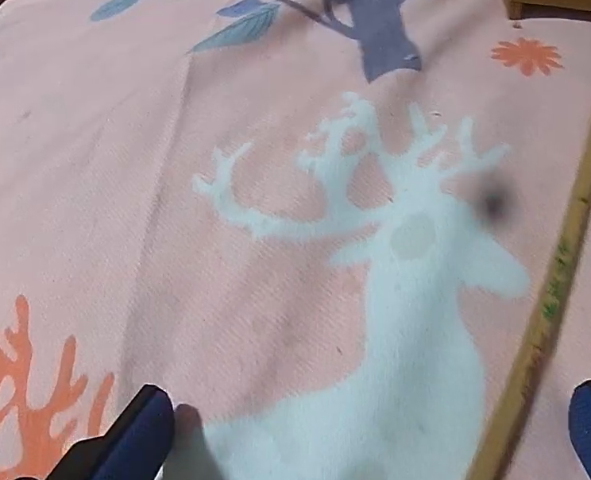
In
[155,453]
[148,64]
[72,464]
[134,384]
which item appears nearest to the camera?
[72,464]

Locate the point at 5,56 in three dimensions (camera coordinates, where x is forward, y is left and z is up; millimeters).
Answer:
(276, 203, 124)

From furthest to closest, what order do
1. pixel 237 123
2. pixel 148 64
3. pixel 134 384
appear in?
pixel 148 64
pixel 237 123
pixel 134 384

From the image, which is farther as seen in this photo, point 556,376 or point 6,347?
point 6,347

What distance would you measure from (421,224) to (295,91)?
7.7 cm

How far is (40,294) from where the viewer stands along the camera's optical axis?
5.88 inches

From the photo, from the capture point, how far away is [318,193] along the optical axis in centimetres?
15.0

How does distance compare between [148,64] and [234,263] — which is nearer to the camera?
[234,263]

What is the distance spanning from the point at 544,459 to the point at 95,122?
205mm

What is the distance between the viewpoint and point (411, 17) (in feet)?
0.66

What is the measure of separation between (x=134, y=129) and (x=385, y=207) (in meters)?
0.11

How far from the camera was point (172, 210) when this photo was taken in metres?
0.16

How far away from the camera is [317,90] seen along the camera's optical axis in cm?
17.9

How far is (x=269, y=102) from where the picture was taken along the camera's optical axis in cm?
18.0

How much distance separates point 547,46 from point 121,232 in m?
0.19

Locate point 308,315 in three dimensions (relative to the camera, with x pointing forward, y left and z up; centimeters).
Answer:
(12.8, -0.3, -2.0)

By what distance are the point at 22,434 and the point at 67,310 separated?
4.2 centimetres

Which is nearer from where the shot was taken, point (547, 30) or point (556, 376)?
point (556, 376)

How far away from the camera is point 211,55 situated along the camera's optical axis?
207 millimetres

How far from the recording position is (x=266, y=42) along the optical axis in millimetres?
205

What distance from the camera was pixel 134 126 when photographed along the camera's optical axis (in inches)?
7.43

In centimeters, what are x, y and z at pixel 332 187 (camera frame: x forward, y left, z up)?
(15.1, -1.1, 1.6)

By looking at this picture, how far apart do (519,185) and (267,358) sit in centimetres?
9.1
